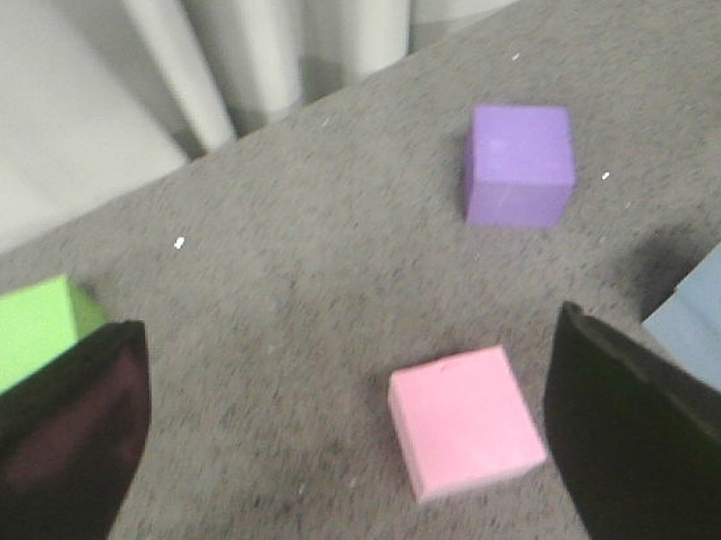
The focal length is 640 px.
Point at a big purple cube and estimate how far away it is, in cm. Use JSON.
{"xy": [519, 154], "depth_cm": 40.5}
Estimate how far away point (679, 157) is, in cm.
47.1
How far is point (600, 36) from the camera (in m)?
0.532
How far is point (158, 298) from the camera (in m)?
0.431
